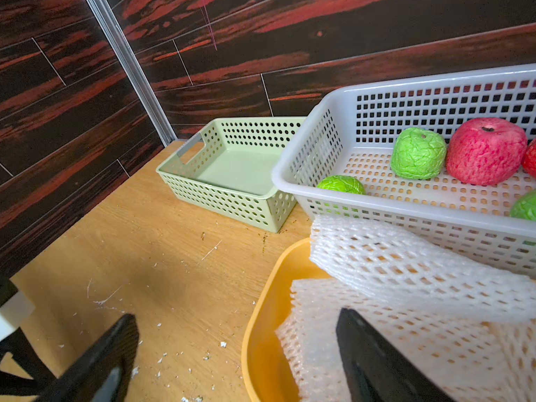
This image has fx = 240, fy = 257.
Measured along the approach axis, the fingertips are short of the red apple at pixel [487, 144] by 206mm.
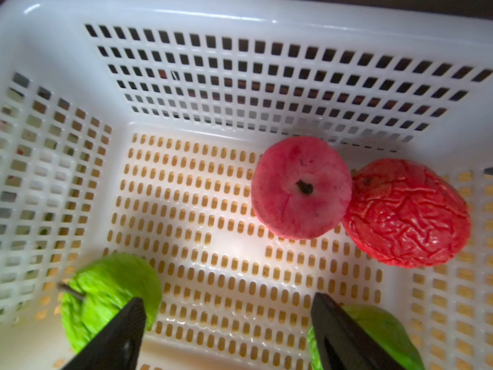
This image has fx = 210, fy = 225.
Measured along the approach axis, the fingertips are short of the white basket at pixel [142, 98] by 140mm.
